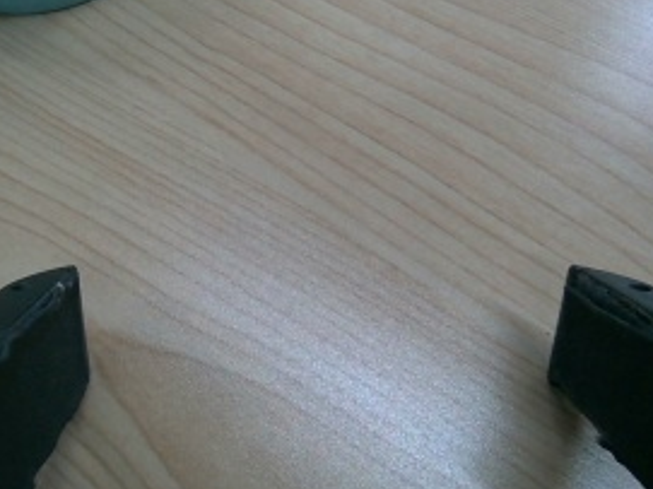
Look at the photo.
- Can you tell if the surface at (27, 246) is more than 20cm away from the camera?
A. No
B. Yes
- A. No
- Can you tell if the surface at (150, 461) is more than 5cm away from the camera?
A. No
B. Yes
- B. Yes
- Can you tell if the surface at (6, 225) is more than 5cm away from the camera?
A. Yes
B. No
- A. Yes
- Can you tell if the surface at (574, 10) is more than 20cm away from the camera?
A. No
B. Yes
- A. No
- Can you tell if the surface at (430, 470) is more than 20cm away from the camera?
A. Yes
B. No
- B. No
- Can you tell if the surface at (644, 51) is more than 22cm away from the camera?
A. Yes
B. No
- B. No
